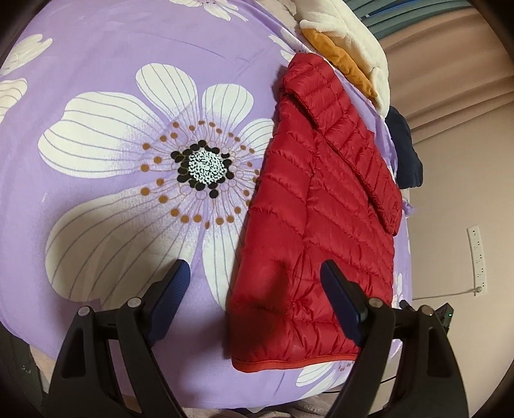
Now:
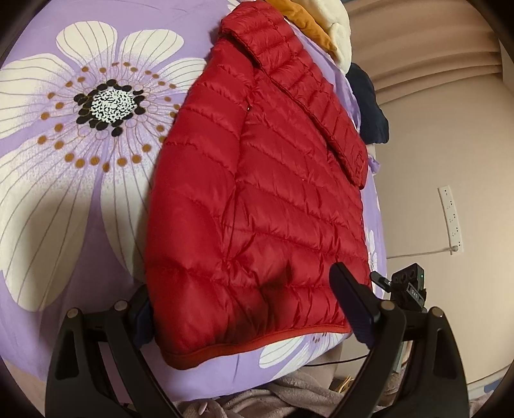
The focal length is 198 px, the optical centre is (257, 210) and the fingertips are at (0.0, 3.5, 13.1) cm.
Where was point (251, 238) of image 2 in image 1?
[311, 285]
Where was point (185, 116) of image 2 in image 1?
[267, 185]
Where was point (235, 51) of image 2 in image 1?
[298, 114]
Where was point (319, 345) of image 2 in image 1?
[342, 374]
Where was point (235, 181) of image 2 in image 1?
[303, 240]
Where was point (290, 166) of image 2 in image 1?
[341, 226]
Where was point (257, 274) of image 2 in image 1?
[312, 312]
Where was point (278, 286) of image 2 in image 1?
[325, 321]
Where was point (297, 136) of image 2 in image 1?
[347, 197]
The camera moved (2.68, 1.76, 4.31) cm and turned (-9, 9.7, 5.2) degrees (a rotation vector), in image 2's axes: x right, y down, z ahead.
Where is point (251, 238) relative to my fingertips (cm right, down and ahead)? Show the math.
Same point in image 1: (311, 285)
Lens distortion: too large to triangulate
Depth by eye ≈ 12.5 cm
Right of the camera = (x - centre x) × depth / focal length = (251 - 257) × 12.5 / 198 = -0.4 cm
Down from the camera = (y - centre y) × depth / focal length = (238 - 210) × 12.5 / 198 = 1.8 cm
Offset = (right, down, depth) - fingertips = (-0.4, 1.8, 12.5) - (0.0, 3.5, 13.1) = (-0.4, -1.7, -0.6) cm
If I closed now, would that point be between the fingertips? maybe
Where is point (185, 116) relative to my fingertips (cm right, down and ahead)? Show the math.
Same point in image 1: (267, 185)
Lens distortion: too large to triangulate
Depth by eye ≈ 12.0 cm
Right of the camera ≈ -5.0 cm
Down from the camera ≈ -6.5 cm
Offset = (right, down, depth) - fingertips = (-5.0, -6.5, 12.0) - (0.0, 3.5, 13.1) = (-5.0, -10.0, -1.1) cm
If I closed now, would that point be between the fingertips? no
